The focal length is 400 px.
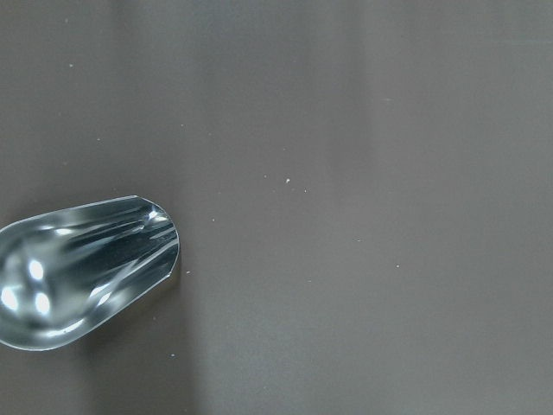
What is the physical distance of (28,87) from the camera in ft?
1.085

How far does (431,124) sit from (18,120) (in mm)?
351

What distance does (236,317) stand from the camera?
34.6cm

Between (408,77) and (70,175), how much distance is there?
30.0cm

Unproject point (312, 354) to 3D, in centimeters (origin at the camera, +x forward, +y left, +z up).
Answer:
(35.0, -3.0, -13.0)

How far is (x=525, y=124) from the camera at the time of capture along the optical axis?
1.164 ft

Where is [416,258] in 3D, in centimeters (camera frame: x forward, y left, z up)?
(35.3, -12.2, -4.6)

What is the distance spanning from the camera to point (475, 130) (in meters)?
0.353

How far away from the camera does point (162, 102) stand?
1.106 feet

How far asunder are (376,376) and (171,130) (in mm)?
279

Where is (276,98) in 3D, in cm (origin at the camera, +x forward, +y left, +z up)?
(34.2, 0.1, 9.3)

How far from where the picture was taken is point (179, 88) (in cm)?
33.8

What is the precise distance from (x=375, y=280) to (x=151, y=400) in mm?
219

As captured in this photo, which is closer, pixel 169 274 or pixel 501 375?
pixel 169 274

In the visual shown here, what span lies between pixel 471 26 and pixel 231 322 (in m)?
0.333

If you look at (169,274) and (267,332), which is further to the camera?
(267,332)

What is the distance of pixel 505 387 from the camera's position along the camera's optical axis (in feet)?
1.181

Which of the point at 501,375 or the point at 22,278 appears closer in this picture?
the point at 22,278

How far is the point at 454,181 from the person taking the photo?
1.157ft

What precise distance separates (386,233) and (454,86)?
0.142 meters

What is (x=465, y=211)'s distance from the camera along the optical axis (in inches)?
13.94
